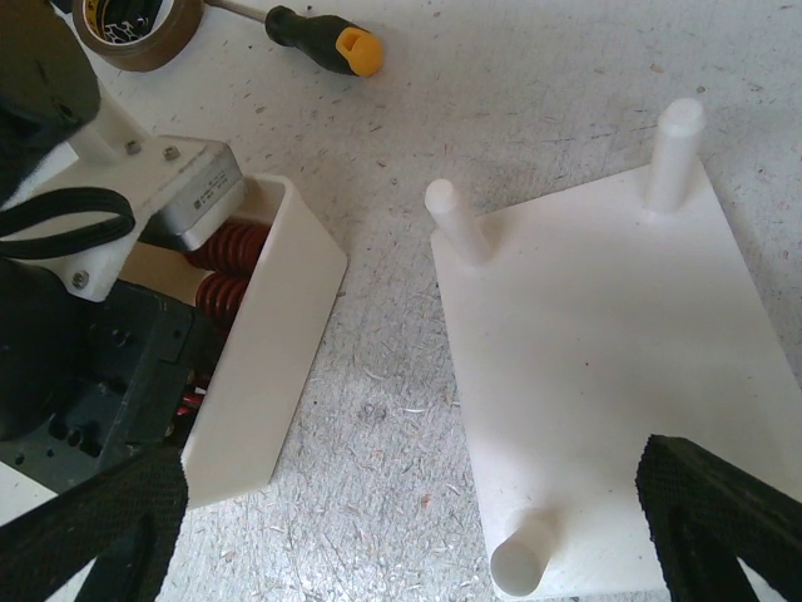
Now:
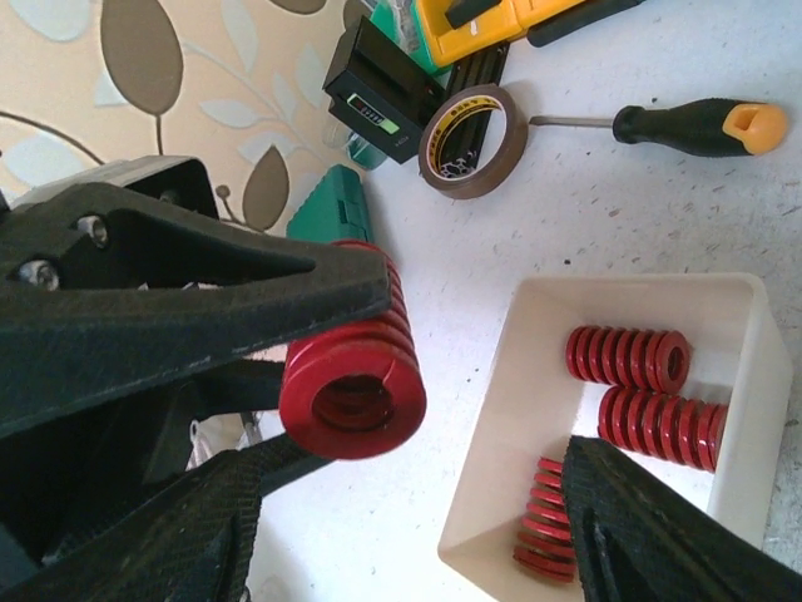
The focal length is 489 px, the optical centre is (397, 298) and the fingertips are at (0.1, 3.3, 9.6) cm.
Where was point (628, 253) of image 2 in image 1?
[263, 150]
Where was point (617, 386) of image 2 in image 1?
[217, 273]
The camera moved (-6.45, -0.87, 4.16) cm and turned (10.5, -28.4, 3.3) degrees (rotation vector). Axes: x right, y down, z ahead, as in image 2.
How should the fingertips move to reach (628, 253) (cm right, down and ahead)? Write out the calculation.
Same point in image 1: (263, 150)
Lens distortion: small
Corrected for the turn = (263, 150) rotated by (-10.5, 28.4, -3.3) degrees = (506, 247)
Shift in x = 506 − 628 = -122 px
Pixels from centre = 506 − 397 = 109 px
Depth = (focal length × move right − pixels from centre × move ahead) / shift = (489 × (-6.45) − 109 × 4.16) / (-122) = (-3154.05 − 453.44) / (-122) = -3607.49 / (-122) = 29.6 cm
Right of the camera ≈ 14.1 cm
Down from the camera ≈ -2.7 cm
Offset = (right, down, depth) − fingertips = (14.1, -2.7, 29.6) − (0.1, 3.3, 9.6) = (14.0, -6.0, 20.0) cm
Would closing now pinch that exact spot? no
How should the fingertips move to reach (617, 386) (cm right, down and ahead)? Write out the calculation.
Same point in image 1: (217, 273)
Lens distortion: small
Corrected for the turn = (217, 273) rotated by (-10.5, 28.4, -3.3) degrees = (469, 367)
Shift in x = 469 − 617 = -148 px
Pixels from centre = 469 − 397 = 72 px
Depth = (focal length × move right − pixels from centre × move ahead) / shift = (489 × (-6.45) − 72 × 4.16) / (-148) = (-3154.05 − 299.52) / (-148) = -3453.57 / (-148) = 23.3 cm
Right of the camera = (x − centre x) × depth / focal length = (617 − 397) × 23.3 / 489 = 10.5 cm
Down from the camera = (y − centre y) × depth / focal length = (386 − 298) × 23.3 / 489 = 4.2 cm
Offset = (right, down, depth) − fingertips = (10.5, 4.2, 23.3) − (0.1, 3.3, 9.6) = (10.4, 0.9, 13.7) cm
Would closing now pinch that exact spot? no
